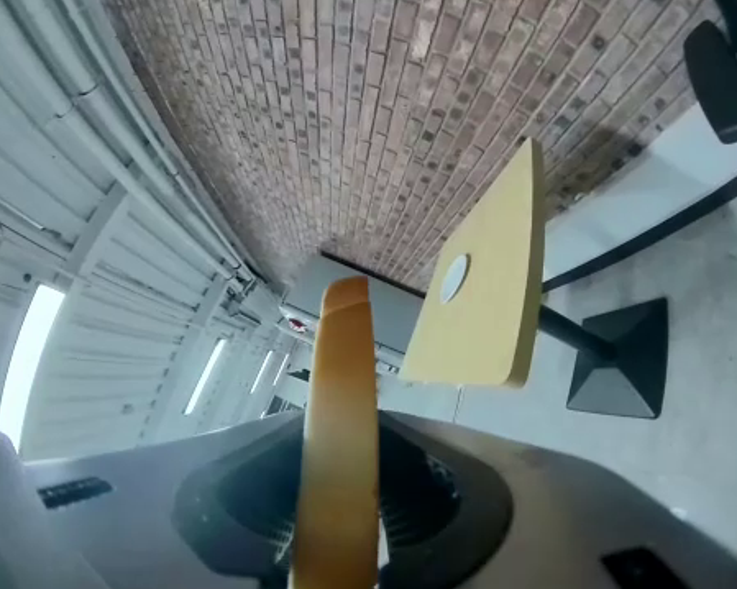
Give me the direct distance from the spot at pixel x=462, y=396 to the spot at pixel x=209, y=153. I need it in feet. Return JSON. Answer: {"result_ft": 8.3}
Give me the direct distance from the spot at pixel x=194, y=261 to the spot at pixel x=422, y=394. I need it in feet. Return JSON. Answer: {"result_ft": 10.1}
Give me the direct distance from the spot at pixel x=281, y=250 to the spot at pixel x=544, y=355. I need it in feet. Return JSON. Answer: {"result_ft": 8.0}
How far is the spot at pixel x=360, y=222 from where the picture was taken in feet? Return JSON. Answer: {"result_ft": 5.1}
The spot at pixel x=544, y=355 closer than 2 feet to the lens? Return JSON. Answer: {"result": false}
Where along the depth axis is the spot at pixel x=422, y=394, counting from the camera in feet? Return JSON. Answer: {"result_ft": 8.3}
Work out how far the spot at pixel x=462, y=396 is from the camera's viewpoint. I need it in feet. Return JSON. Answer: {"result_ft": 5.9}
What is the range offset of the spot at pixel x=194, y=261 behind the spot at pixel x=209, y=153 in feet? Return JSON. Answer: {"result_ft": 4.1}
